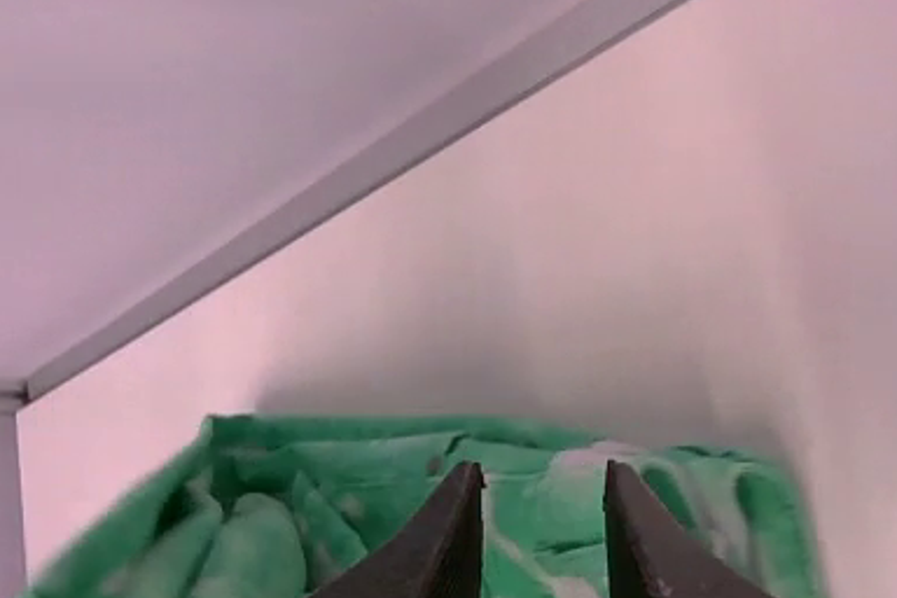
**Compute the distance along the gripper's forward axis from the finger tips to the green fabric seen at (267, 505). (in inches)**
5 inches.

**Left of the end effector or right of it, where's the green fabric?**
Left.

